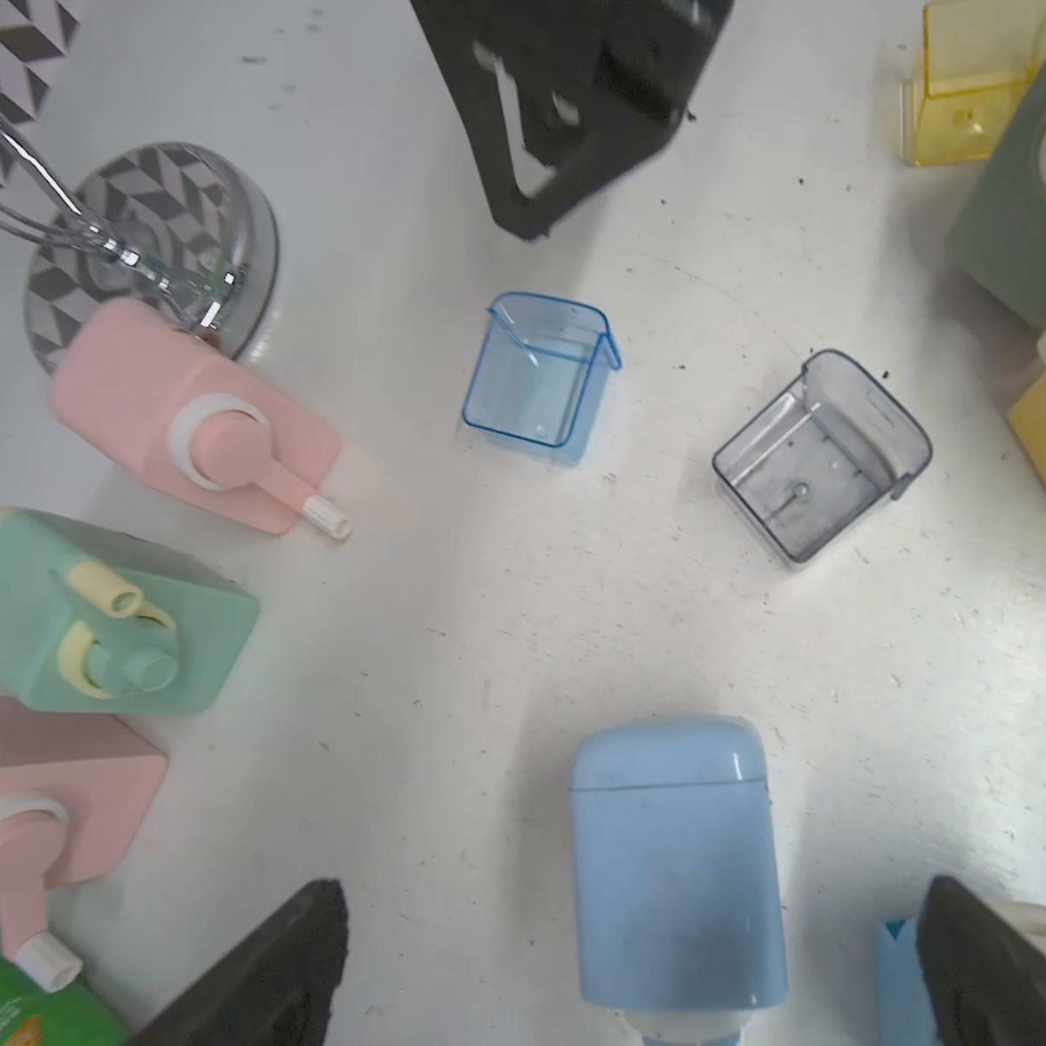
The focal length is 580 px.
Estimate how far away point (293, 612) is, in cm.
27.5
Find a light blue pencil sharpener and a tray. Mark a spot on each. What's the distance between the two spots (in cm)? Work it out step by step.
Light blue pencil sharpener: pixel (677, 859), depth: about 14.4 cm
Tray: pixel (542, 373), depth: about 27.0 cm
Gap across the image: about 15.2 cm
Depth gap = 27.0 - 14.4 = 12.6 cm
Straight-line distance = sqrt(gap across the image^2 + depth gap^2) = sqrt(15.2^2 + 12.6^2) = 19.7 cm
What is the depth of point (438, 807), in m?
0.24
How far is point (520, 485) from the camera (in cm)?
26.1
